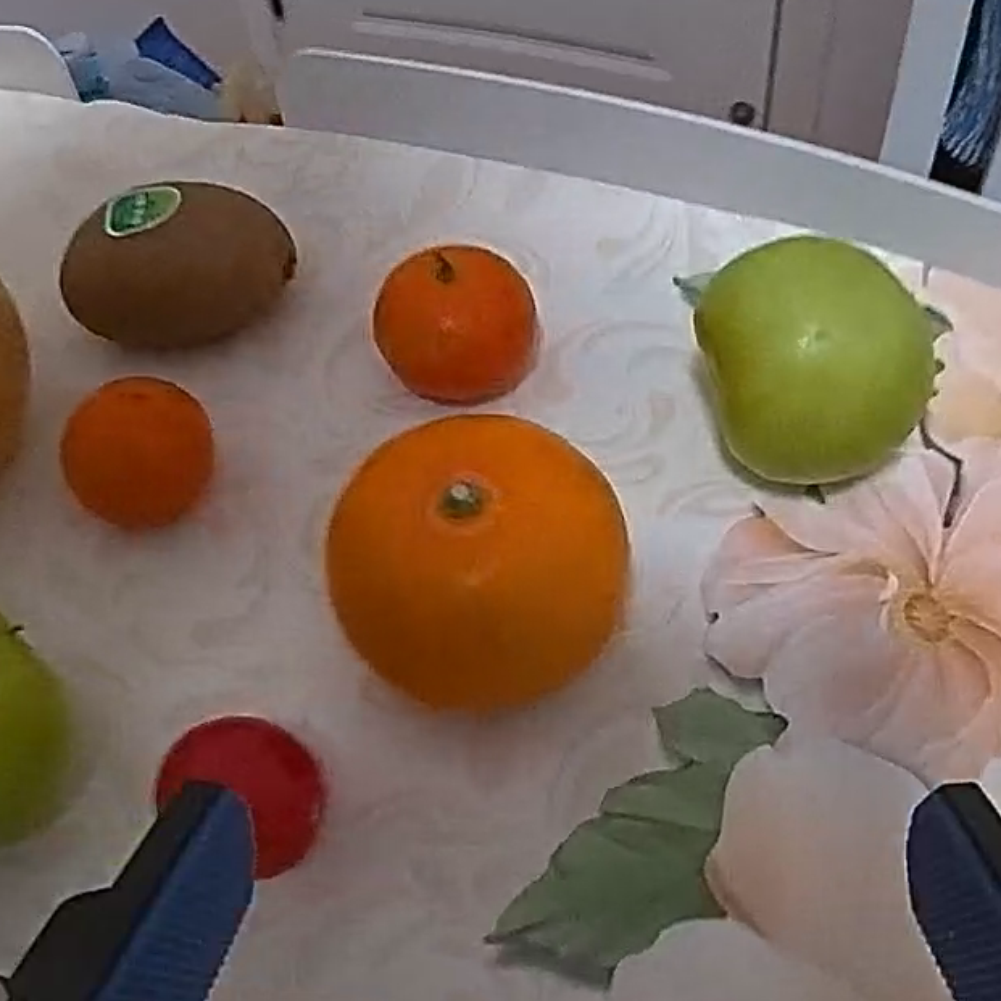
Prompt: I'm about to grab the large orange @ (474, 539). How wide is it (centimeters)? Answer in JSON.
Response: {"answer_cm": 5.5}

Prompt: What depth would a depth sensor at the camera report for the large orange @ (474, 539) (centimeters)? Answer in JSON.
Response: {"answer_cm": 16.9}

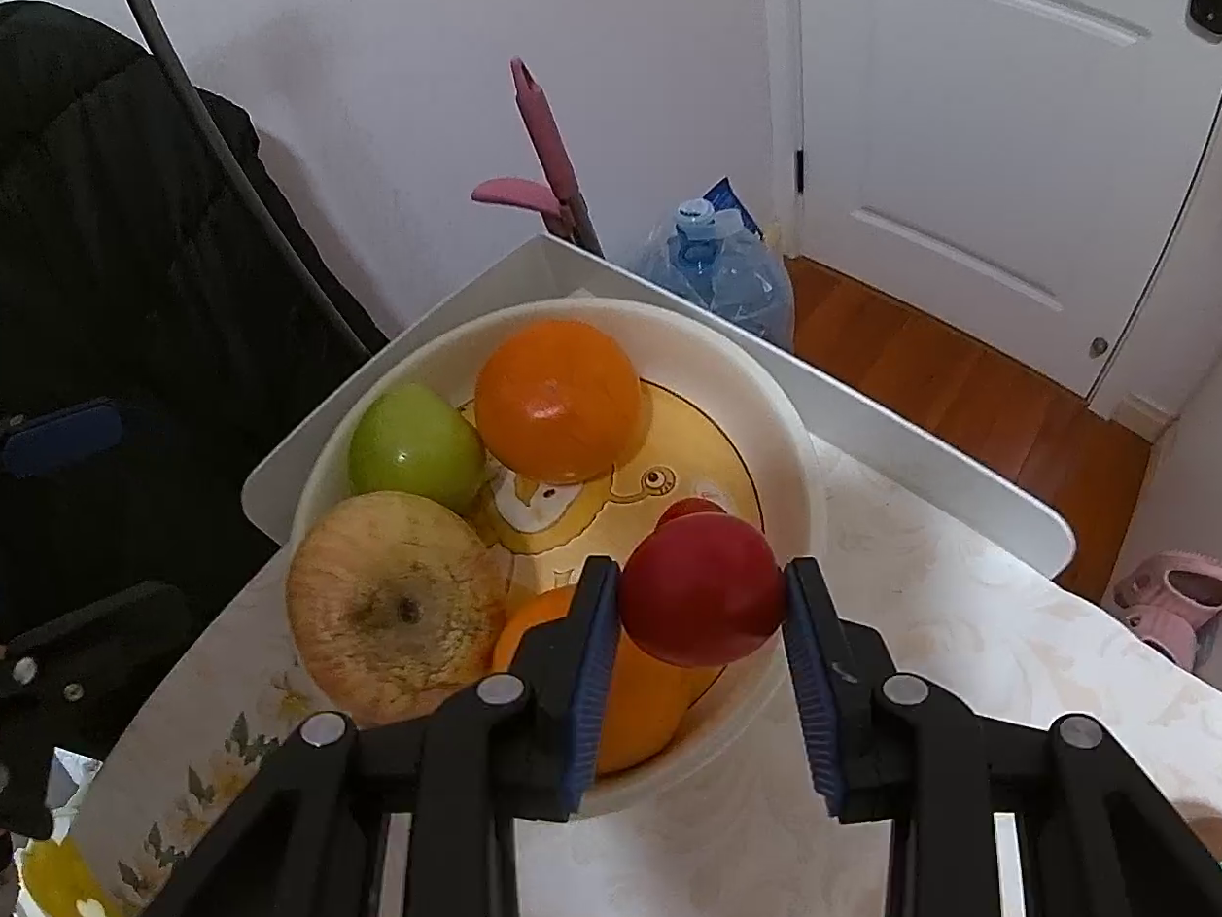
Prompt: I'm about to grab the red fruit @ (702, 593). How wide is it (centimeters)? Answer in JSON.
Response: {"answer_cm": 3.1}

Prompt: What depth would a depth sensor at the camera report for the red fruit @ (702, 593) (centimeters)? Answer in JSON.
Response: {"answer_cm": 10.4}

